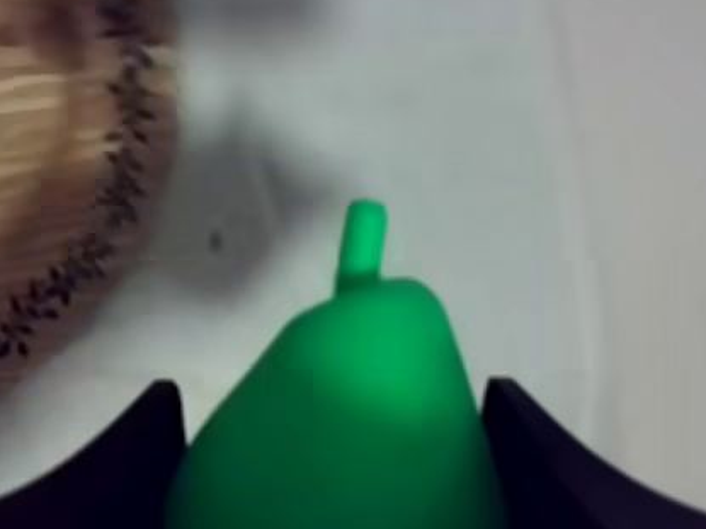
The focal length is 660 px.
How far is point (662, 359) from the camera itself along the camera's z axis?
42.0 cm

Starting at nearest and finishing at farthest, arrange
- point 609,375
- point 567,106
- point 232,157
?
point 232,157 < point 567,106 < point 609,375

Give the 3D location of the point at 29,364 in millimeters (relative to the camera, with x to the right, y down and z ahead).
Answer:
(-154, 48, 286)

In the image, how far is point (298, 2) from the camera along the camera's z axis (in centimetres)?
32.6

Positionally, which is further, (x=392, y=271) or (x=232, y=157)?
(x=392, y=271)

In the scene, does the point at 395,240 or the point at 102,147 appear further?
the point at 395,240

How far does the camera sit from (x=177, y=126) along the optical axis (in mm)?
310

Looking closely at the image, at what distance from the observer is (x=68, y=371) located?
0.30 meters

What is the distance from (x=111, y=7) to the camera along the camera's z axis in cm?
28.3

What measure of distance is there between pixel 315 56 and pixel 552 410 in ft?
0.93

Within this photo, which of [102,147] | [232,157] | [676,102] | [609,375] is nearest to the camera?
[102,147]

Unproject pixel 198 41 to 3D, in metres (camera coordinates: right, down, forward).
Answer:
(-0.077, -0.110, 0.308)

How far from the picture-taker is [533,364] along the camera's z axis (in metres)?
0.43

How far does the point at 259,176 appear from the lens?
0.33m

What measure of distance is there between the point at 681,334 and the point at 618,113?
5.97 inches

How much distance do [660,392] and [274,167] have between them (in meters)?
0.31

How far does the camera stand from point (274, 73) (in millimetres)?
328

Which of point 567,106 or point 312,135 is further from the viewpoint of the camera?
point 567,106

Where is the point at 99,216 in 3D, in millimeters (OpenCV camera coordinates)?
(-119, -22, 295)

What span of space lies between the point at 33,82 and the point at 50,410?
0.16 metres

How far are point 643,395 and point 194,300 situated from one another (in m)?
0.32

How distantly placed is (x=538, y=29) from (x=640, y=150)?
0.10 meters

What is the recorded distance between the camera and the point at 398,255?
0.37 metres
